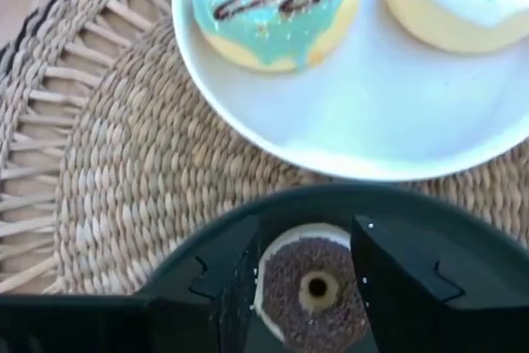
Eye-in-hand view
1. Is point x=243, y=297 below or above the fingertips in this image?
below
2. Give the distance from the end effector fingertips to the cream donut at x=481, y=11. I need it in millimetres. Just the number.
118
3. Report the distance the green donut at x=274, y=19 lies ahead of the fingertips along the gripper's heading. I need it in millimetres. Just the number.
61
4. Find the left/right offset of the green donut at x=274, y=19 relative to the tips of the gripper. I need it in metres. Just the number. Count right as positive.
-0.012
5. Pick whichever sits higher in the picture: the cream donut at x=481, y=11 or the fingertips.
the cream donut at x=481, y=11
